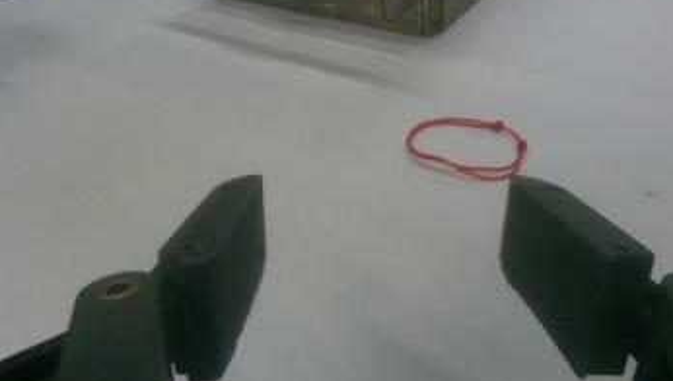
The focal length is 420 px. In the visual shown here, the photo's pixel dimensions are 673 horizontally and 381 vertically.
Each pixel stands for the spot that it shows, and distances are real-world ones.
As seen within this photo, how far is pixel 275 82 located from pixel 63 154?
0.435 ft

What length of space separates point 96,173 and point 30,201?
33mm

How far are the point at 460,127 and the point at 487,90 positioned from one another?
0.129ft

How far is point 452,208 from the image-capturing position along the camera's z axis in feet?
0.61

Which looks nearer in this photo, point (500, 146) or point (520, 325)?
point (520, 325)

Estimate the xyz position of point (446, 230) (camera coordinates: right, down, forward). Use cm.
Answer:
(4.7, 1.7, 17.9)

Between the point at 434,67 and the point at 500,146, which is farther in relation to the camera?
the point at 434,67

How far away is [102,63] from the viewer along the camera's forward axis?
0.33m

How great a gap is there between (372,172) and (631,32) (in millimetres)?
212

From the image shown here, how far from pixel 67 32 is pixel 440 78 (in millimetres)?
336

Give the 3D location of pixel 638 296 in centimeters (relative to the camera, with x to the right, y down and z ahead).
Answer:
(4.8, 1.7, 6.6)

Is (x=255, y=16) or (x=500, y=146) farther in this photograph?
(x=255, y=16)

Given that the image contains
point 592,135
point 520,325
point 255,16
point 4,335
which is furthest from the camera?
point 255,16

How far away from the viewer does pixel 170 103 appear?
0.898 feet

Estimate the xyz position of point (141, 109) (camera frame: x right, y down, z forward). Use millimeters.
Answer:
(-126, -52, 274)

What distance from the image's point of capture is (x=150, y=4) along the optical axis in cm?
40.1

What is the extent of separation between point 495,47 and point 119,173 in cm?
24.4

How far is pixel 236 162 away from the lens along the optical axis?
22.6 centimetres

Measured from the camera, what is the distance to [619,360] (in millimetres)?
70

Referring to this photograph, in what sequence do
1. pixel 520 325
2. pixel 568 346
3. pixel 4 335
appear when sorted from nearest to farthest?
1. pixel 568 346
2. pixel 520 325
3. pixel 4 335

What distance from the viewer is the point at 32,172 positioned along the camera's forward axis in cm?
24.2

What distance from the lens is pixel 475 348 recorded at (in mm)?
144

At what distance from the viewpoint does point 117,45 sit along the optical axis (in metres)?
0.34
